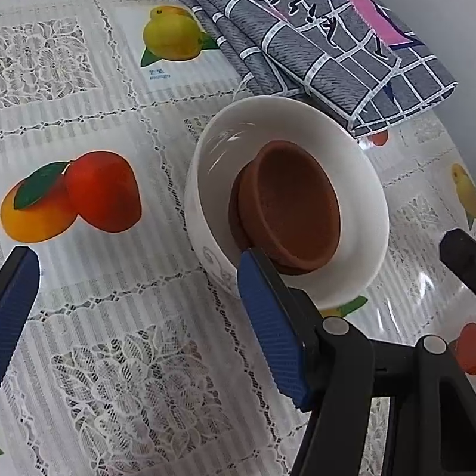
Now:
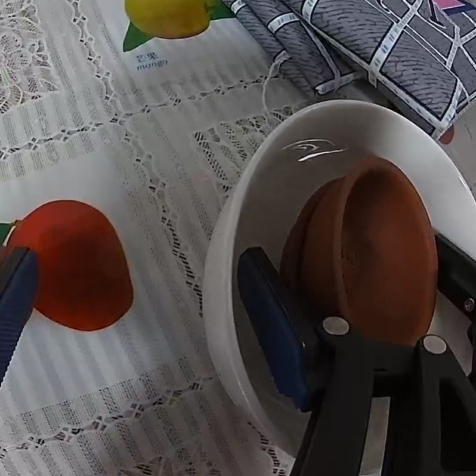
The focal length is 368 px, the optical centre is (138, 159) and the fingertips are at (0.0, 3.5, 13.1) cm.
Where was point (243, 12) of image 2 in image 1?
[224, 45]
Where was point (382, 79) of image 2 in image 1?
[311, 90]
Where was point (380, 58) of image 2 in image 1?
[310, 76]
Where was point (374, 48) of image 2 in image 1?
[307, 69]
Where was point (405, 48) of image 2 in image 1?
[330, 69]
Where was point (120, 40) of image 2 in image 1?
[139, 59]
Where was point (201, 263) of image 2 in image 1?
[185, 197]
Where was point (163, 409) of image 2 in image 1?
[157, 289]
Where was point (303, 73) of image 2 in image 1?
[261, 87]
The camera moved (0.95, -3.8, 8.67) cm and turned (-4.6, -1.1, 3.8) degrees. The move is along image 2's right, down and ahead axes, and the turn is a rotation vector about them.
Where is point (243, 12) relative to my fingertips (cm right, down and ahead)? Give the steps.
Match in image 1: (224, 45)
Lens distortion: too large to triangulate
Depth by eye: about 19.6 cm
Right of the camera: about 6.1 cm
Down from the camera: about -8.6 cm
From the fingertips = (right, down, depth) - fingertips = (6.1, -8.6, 19.6) - (0.0, 3.5, 13.1) = (6.1, -12.1, 6.5) cm
Between the fingers? no
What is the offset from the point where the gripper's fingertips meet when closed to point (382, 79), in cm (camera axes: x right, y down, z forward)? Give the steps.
Match in image 1: (311, 90)
Lens distortion: too large to triangulate
Depth by eye: about 13.9 cm
Right of the camera: about 11.2 cm
Down from the camera: about -3.7 cm
From the fingertips = (right, down, depth) - fingertips = (11.2, -3.7, 13.9) - (0.0, 3.5, 13.1) = (11.2, -7.2, 0.8) cm
Between the fingers? no
